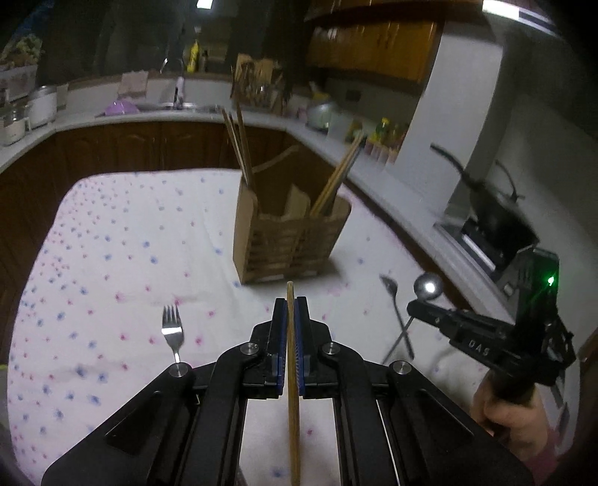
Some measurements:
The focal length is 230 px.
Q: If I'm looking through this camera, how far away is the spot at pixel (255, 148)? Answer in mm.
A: 1266 millimeters
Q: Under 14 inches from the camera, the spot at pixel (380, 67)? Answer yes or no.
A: no
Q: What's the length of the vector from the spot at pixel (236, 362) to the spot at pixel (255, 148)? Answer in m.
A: 1.35 meters
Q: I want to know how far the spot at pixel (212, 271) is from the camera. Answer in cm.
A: 33 centimeters
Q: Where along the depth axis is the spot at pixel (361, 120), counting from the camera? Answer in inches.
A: 55 inches
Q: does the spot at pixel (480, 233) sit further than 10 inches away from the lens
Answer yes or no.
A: yes
